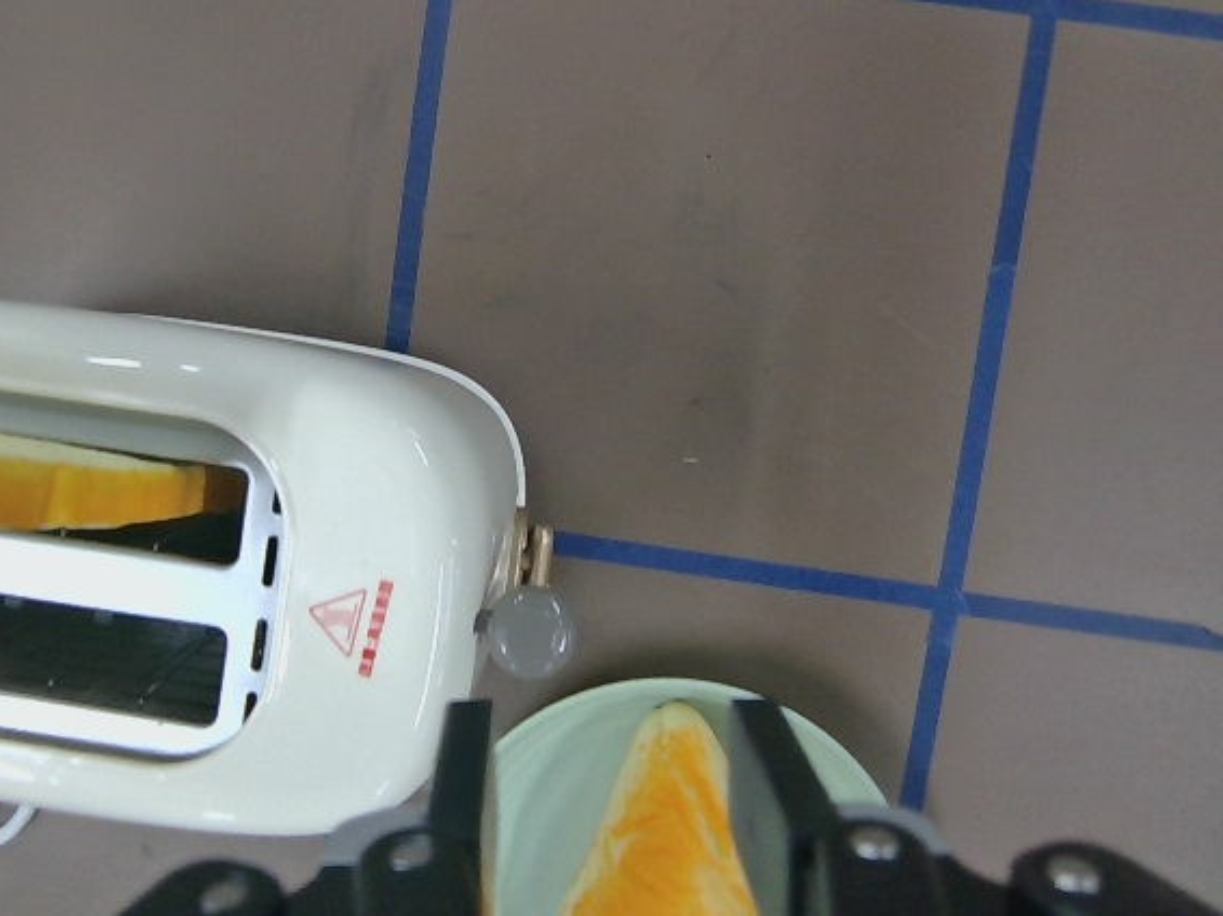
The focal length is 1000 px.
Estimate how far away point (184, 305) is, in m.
0.417
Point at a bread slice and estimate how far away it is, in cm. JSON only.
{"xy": [664, 856], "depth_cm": 38.0}
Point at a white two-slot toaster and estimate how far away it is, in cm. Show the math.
Location: (245, 672)
Edge pixels: (138, 819), (193, 323)
Apparent size = √((193 − 138)² + (819 − 323)²) = 499 px
Real size ≈ 13.1 cm
Distance from the camera = focal length × real size ÷ apparent size = 1000 × 13.1 ÷ 499 = 26.3 cm
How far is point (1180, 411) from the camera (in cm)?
40.1
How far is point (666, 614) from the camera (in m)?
0.418
